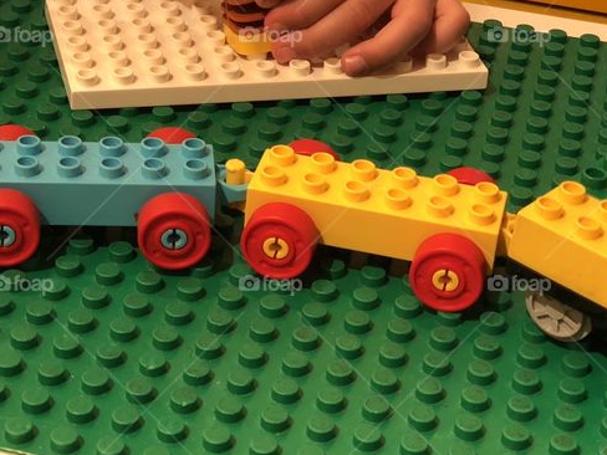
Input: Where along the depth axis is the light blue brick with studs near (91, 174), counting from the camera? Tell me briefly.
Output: That's 28.3 in.
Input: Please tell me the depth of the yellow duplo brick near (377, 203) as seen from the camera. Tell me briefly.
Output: The depth is 28.0 in.
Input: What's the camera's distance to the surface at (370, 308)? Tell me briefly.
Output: 27.7 in.
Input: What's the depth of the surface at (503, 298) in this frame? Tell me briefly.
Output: About 28.1 in from the camera.
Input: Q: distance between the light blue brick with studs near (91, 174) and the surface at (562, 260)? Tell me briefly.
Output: Approximately 7.0 in.
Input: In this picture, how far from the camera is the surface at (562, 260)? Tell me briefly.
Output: 27.0 in from the camera.
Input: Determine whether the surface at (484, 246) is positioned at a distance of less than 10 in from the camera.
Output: Nope.
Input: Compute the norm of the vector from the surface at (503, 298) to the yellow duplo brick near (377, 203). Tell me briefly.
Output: Around 2.3 in, point to point.
